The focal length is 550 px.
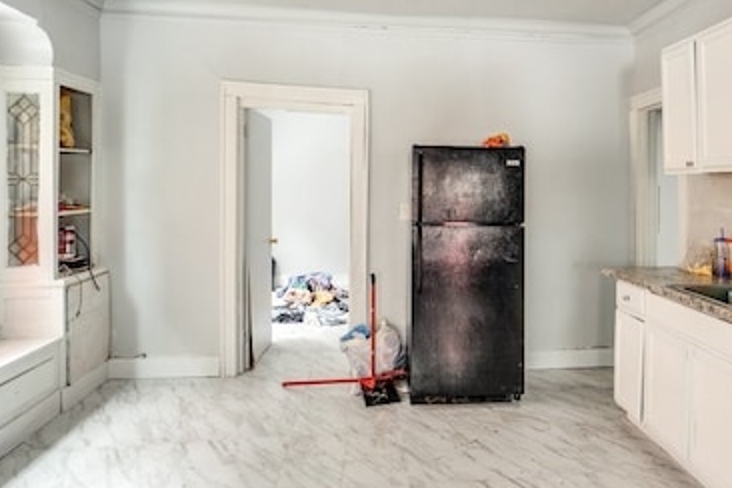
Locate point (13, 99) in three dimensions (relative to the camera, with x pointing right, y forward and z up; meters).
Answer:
(-1.94, 3.46, 0.85)

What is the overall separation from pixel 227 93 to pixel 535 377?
2952mm

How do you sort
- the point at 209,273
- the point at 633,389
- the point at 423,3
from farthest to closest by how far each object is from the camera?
the point at 209,273 > the point at 423,3 > the point at 633,389

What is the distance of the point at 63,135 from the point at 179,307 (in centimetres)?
131

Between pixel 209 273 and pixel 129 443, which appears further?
pixel 209 273

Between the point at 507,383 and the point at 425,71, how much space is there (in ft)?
7.31

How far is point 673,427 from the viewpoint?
244cm

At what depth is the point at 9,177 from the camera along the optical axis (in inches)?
138

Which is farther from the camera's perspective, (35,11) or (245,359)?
(245,359)

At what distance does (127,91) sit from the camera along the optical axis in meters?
3.98

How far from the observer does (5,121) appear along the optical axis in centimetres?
345

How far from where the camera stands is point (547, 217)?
3.96 meters

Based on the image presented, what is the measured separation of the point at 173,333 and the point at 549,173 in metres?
2.88

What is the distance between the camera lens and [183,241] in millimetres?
4088

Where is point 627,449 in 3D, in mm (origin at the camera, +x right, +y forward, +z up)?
(1365, 2772, -1062)

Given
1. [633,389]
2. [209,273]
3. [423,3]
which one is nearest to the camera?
[633,389]

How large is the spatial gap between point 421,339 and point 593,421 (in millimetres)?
1119

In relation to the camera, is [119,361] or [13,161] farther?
[119,361]

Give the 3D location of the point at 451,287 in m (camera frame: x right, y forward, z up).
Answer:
(0.55, 3.42, -0.26)

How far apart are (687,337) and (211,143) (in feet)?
10.5

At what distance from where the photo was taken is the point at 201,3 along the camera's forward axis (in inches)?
149

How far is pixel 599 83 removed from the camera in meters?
3.82

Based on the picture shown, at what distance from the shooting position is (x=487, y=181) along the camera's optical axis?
131 inches
